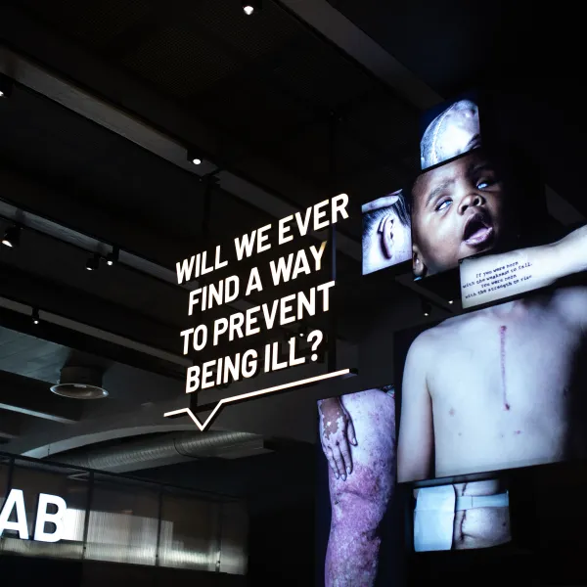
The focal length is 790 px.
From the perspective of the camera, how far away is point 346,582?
23.9 feet

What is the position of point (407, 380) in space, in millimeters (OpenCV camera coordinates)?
(825, 627, 5711)

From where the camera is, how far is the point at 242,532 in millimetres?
11609

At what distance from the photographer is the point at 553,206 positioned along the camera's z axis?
6.73 m

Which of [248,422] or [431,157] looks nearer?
[431,157]

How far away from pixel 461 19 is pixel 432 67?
0.52 meters

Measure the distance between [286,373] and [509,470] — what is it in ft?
19.1

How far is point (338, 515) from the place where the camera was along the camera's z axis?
7551 millimetres

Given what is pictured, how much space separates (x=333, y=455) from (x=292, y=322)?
277 cm

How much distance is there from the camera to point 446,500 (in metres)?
5.60

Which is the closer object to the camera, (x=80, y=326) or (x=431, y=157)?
(x=431, y=157)

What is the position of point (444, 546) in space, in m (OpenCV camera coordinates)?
(1.06, 1.77, 5.52)

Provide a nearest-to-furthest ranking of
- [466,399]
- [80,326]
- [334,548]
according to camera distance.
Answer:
1. [466,399]
2. [334,548]
3. [80,326]

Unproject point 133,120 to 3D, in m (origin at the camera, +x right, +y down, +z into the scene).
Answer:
(-1.27, -1.37, 6.24)

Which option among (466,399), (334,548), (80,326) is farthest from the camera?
(80,326)

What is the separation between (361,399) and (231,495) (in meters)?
5.27

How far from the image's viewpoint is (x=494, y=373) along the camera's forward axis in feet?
17.1

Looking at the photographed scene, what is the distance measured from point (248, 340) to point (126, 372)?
601 cm

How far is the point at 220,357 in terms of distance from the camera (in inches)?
227

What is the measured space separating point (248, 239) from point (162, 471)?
9765 millimetres

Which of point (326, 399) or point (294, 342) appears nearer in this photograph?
point (294, 342)

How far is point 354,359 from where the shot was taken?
10039mm

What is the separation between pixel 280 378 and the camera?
1057 centimetres
